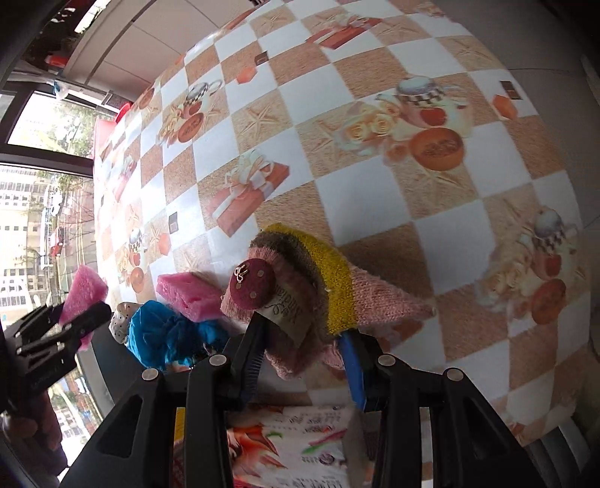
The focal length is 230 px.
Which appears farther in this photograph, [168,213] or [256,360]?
[168,213]

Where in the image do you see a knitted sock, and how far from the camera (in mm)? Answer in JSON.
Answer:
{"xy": [323, 285], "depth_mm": 117}

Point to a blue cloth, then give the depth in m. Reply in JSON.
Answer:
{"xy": [165, 338], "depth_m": 0.198}

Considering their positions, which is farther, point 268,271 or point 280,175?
point 280,175

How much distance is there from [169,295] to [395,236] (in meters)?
0.21

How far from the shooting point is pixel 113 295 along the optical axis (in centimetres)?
34.0

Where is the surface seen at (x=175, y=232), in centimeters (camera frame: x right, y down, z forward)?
(-16.0, -3.0, 25.8)

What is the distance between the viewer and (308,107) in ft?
0.64

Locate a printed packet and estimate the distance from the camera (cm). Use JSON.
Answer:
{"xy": [293, 447], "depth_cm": 13.7}

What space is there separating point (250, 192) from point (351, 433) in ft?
0.79

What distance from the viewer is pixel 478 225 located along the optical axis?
145mm

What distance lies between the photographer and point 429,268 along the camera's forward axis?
0.16 meters

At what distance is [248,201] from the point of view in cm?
21.8

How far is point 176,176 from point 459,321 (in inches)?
13.80

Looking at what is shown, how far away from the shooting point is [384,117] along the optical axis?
169 mm

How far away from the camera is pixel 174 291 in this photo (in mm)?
198

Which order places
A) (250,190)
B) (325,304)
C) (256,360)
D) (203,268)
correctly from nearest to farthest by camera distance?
(256,360), (325,304), (250,190), (203,268)

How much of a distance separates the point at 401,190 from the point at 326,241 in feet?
0.24

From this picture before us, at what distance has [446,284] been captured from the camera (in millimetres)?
156

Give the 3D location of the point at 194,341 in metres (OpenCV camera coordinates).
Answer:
(-0.113, 0.089, 0.211)
